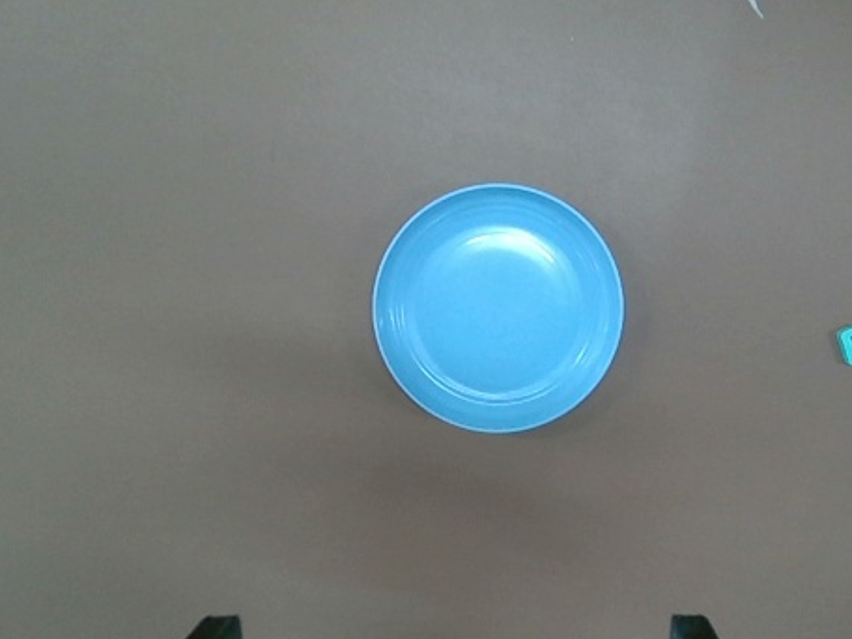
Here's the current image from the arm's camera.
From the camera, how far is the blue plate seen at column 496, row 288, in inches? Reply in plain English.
From where the picture was taken, the blue plate seen at column 496, row 288 is about 23.1 inches away.

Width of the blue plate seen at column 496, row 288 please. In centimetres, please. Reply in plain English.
The real-world width of the blue plate seen at column 496, row 288 is close to 19.6 centimetres.

